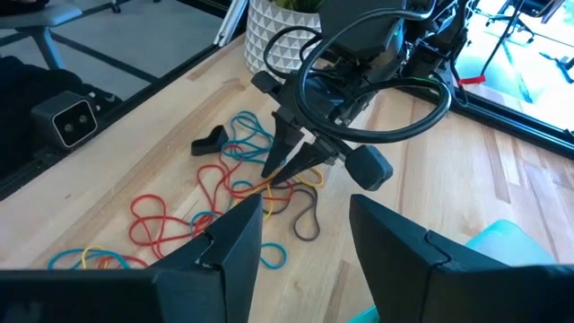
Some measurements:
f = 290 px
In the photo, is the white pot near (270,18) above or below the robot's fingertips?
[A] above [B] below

[A] above

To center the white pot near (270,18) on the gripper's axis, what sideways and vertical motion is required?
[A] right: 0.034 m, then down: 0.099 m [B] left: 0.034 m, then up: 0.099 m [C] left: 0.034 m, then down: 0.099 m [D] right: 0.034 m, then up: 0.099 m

[B] left: 0.034 m, then up: 0.099 m

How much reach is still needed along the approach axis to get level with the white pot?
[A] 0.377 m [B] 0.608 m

[A] 0.377 m

